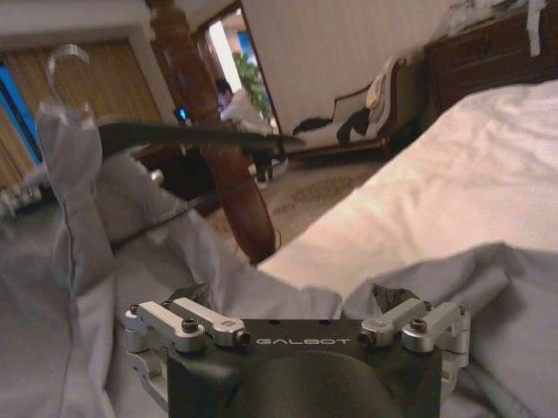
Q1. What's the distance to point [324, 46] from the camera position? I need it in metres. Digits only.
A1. 3.679

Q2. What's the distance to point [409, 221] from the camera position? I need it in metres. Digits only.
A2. 0.558

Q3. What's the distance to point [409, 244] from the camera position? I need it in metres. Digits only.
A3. 0.513

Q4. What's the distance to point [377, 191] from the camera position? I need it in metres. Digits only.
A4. 0.705

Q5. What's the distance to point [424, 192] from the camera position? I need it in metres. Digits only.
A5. 0.621

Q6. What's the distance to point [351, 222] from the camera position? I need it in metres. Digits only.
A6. 0.614

